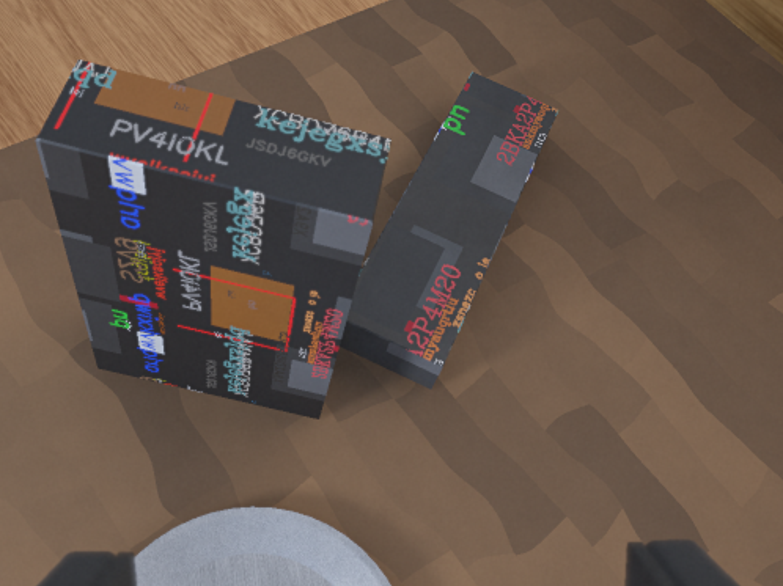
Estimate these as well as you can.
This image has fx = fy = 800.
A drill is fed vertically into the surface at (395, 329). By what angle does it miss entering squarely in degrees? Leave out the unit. 0
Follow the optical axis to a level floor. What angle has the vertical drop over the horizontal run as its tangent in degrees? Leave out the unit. 55
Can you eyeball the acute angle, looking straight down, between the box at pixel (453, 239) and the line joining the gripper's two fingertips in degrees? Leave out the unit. 65
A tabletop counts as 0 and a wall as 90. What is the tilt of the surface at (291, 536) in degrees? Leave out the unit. 26
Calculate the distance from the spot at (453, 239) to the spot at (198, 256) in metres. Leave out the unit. 0.20
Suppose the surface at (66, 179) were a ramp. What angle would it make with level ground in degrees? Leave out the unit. 90
